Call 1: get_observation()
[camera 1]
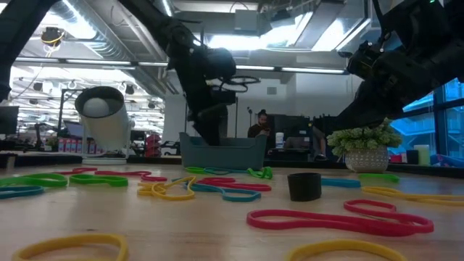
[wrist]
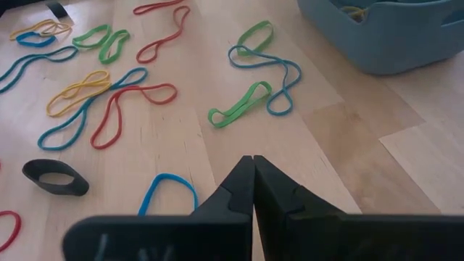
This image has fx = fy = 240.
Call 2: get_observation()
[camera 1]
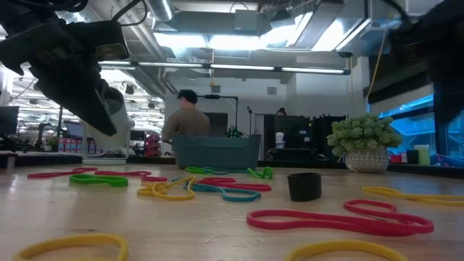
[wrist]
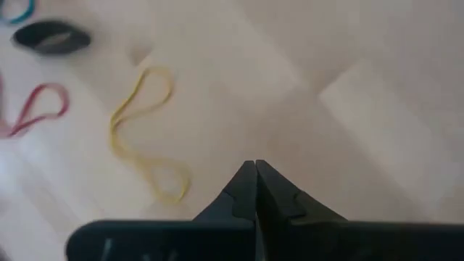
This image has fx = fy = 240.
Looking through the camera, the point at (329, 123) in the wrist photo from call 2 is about 17.0cm away.
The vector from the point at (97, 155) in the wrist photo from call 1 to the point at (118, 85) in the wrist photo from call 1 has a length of 9.8cm.
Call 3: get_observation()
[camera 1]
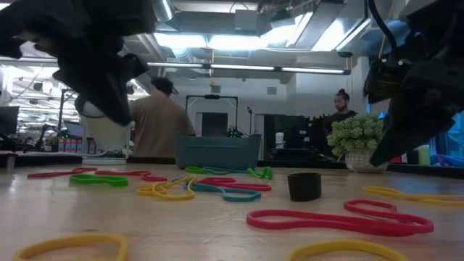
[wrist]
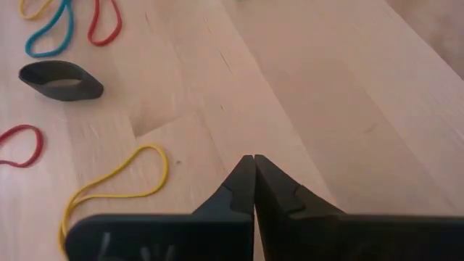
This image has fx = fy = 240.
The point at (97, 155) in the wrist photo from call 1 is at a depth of 22.0cm.
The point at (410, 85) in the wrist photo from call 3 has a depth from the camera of 13.0cm.
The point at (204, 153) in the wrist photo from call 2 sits 18.8cm from the camera.
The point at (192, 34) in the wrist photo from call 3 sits 17.0cm from the camera.
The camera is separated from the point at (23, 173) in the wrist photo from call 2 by 21.8cm.
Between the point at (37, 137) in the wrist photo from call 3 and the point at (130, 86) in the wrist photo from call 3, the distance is 7.6cm.
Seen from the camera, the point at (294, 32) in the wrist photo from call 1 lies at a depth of 30.2cm.
